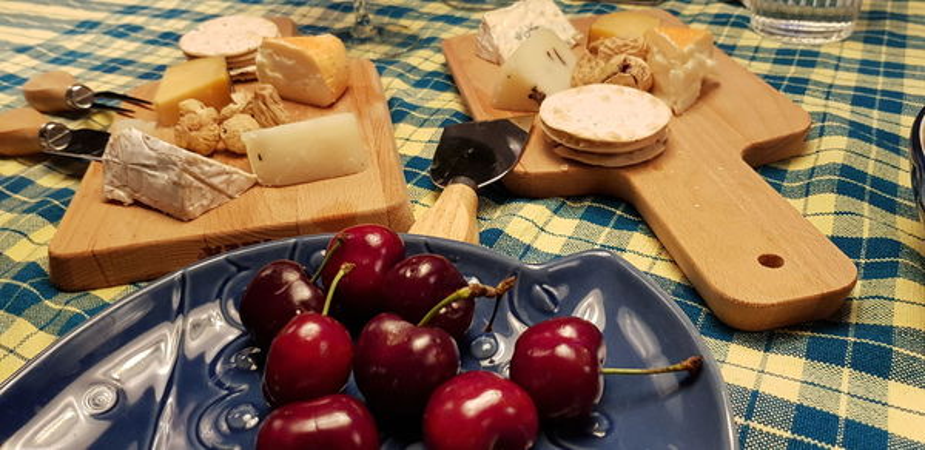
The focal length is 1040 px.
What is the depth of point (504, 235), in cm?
42.3
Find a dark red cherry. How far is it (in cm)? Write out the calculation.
Pixel: (569, 367)
Edge pixels: (511, 366), (699, 369)
Size in the image = sqrt((699 - 511)**2 + (369 - 366)**2) = 188 px
Actual size ~ 5.4 cm
Distance from the camera = focal length * actual size / size in the image = 1040 * 5.4 / 188 = 29.9 cm
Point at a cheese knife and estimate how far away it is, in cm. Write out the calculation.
Pixel: (469, 173)
Edge pixels: (430, 235), (503, 119)
Size in the image = sqrt((503 - 430)**2 + (235 - 119)**2) = 137 px
Actual size ~ 5.8 cm
Distance from the camera = focal length * actual size / size in the image = 1040 * 5.8 / 137 = 44.0 cm
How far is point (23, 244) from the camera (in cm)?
43.4
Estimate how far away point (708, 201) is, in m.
0.42
